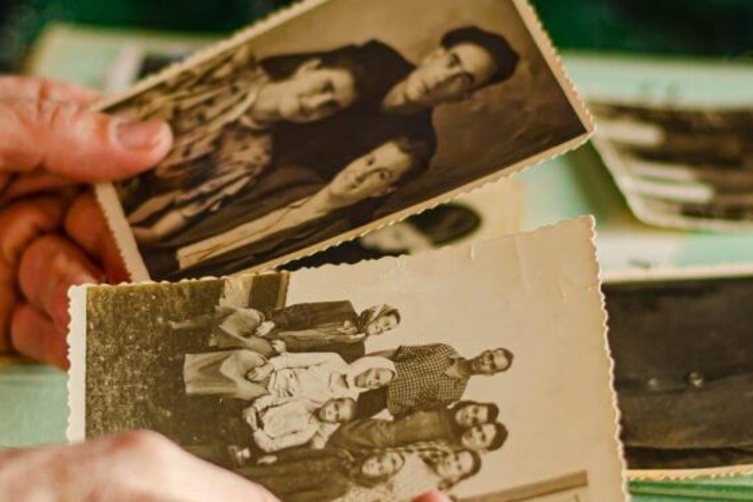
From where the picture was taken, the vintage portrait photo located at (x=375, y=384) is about 47.1 centimeters away.
